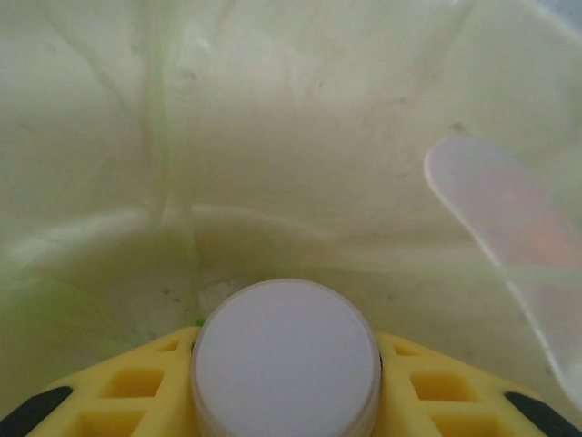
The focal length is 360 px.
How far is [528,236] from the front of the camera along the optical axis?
0.301 ft

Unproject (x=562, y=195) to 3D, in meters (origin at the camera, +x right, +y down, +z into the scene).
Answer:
(0.063, -0.006, 0.080)

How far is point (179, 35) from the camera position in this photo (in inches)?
3.64

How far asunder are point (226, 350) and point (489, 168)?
2.95 inches

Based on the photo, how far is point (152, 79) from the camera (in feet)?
0.354

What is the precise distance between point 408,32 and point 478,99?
2.1cm

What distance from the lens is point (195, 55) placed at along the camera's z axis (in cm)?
9.8

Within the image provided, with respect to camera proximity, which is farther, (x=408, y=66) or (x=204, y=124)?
(x=204, y=124)

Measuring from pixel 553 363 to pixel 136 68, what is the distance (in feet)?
0.483

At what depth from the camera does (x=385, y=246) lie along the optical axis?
13.2 centimetres

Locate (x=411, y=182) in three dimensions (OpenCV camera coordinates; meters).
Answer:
(0.037, -0.012, 0.106)

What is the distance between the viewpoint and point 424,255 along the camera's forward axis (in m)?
0.121

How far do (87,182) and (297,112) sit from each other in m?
0.103

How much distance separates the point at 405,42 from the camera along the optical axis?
75 mm

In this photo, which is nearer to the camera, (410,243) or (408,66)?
(408,66)

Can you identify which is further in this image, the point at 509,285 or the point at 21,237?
the point at 21,237

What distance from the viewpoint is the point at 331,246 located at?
6.00 inches

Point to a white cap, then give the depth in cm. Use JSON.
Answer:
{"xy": [285, 360], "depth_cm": 6.7}
